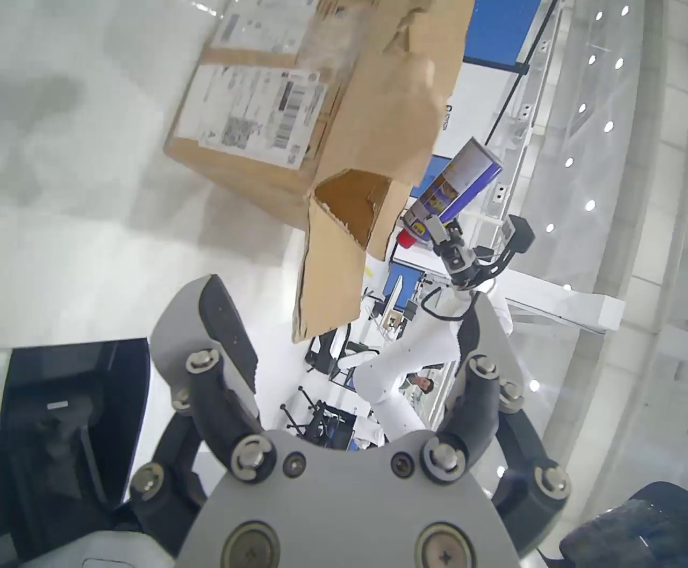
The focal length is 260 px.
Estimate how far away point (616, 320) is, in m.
4.144
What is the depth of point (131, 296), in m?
0.253
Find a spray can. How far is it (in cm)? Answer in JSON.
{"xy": [474, 166], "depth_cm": 34.9}
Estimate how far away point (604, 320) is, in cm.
420.5
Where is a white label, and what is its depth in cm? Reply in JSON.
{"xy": [259, 113], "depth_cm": 21.9}
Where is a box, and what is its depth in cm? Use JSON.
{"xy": [323, 127], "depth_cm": 20.7}
